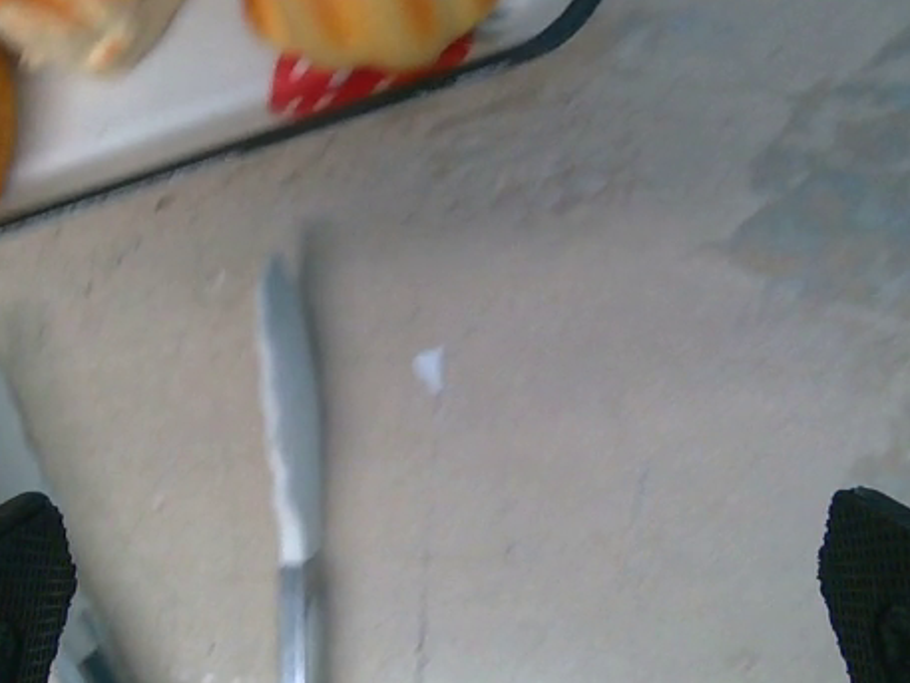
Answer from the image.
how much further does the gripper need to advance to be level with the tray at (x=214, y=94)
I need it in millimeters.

196

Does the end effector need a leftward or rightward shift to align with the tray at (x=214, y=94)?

left

